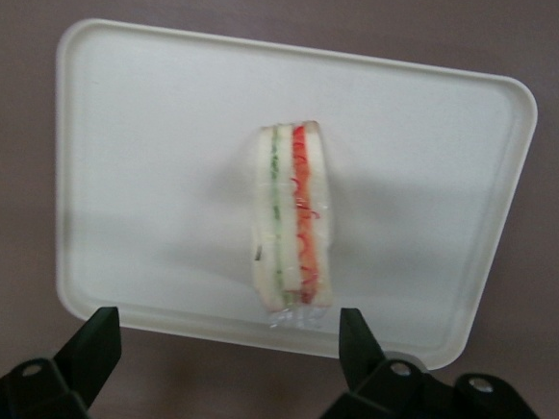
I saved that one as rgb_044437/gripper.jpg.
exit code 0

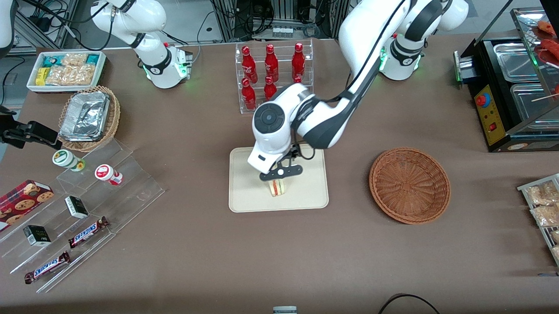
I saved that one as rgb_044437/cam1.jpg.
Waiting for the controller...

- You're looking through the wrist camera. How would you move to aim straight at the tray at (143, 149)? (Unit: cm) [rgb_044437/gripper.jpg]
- 8.6 centimetres to the left, 6.3 centimetres up.
